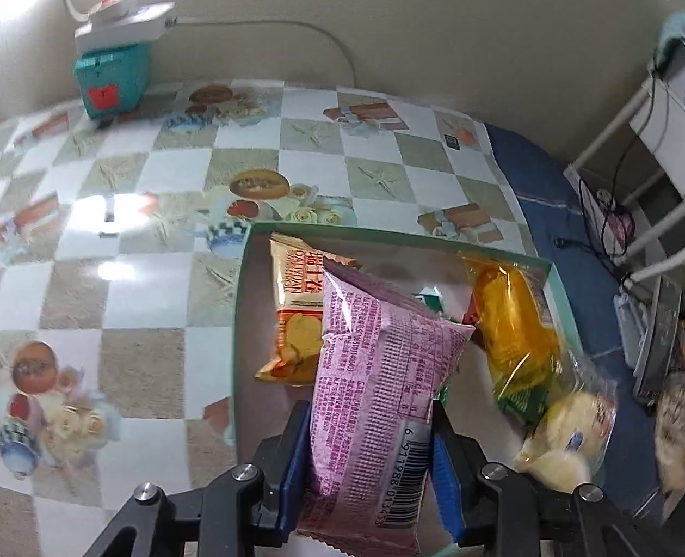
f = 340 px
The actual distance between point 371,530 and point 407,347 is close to 0.063 m.
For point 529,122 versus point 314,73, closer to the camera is point 314,73.
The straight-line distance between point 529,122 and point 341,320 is 0.568 m.
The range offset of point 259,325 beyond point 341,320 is 0.110 m.
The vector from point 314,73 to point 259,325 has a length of 0.350 m.
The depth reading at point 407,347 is 0.104 m.
